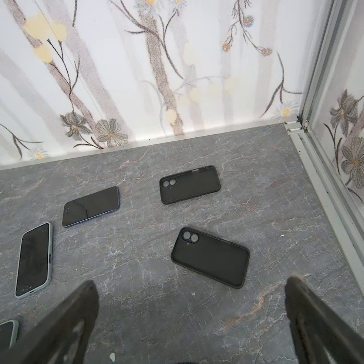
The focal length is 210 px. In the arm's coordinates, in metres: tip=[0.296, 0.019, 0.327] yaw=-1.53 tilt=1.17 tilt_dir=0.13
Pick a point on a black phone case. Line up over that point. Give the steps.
Black phone case: at (211, 256)
Spot straight below the gripper: (227, 339)
Offset right in the picture ≈ -0.016 m
Offset up in the picture ≈ 0.125 m
Picture right, in the arm's axes = (cos(yaw), sin(yaw)) = (cos(-1.53), sin(-1.53)) = (0.041, -0.999)
Picture up, in the arm's axes = (-sin(yaw), cos(yaw)) = (0.999, 0.041)
Move = offset right × picture right + offset up × picture up = -0.016 × (0.041, -0.999) + 0.125 × (0.999, 0.041) = (0.124, 0.021) m
New position = tip + move = (0.296, 0.019) + (0.124, 0.021) = (0.420, 0.040) m
Length of the move = √(0.124² + 0.021²) = 0.126 m
Lined up already (within 0.02 m)? 0.126 ≥ 0.02, so no
